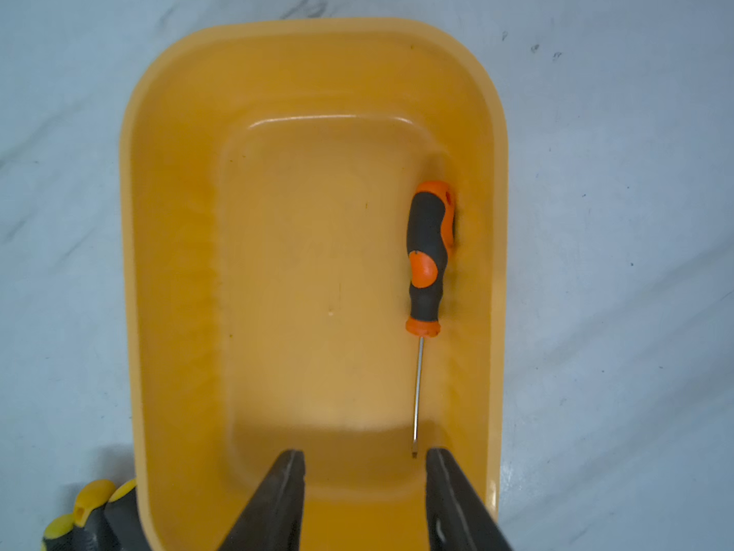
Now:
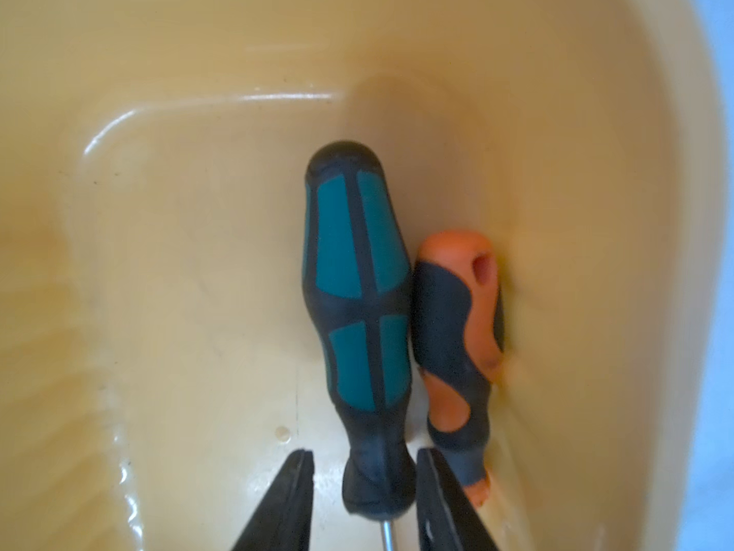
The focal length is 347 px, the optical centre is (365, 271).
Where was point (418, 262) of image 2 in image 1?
[417, 193]
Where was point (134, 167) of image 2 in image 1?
[254, 152]
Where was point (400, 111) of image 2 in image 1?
[400, 124]
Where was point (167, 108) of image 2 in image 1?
[276, 121]
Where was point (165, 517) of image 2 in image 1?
[249, 376]
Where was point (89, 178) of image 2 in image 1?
[227, 158]
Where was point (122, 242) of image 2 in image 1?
[242, 194]
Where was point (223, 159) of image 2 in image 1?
[304, 148]
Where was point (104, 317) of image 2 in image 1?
[225, 240]
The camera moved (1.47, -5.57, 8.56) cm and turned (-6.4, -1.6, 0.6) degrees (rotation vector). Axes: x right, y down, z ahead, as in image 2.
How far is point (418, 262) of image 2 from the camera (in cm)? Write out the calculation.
In image 1: (417, 193)
Lens distortion: small
Corrected for the turn = (417, 193) rotated by (6.4, 1.6, -0.6) degrees = (428, 150)
Disparity in y = 150 - 262 = -112 px
Pixels from centre = 150 - 271 = -121 px
Depth = (focal length * move down - pixels from centre * move ahead) / disparity = (347 * (-5.57) - (-121) * 8.56) / (-112) = (-1932.79 - (-1035.76)) / (-112) = -897.03 / (-112) = 8.0 cm
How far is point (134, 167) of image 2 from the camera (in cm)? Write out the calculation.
In image 1: (254, 152)
Lens distortion: small, but non-square pixels can throw off triangulation
Estimated depth ~ 11.2 cm
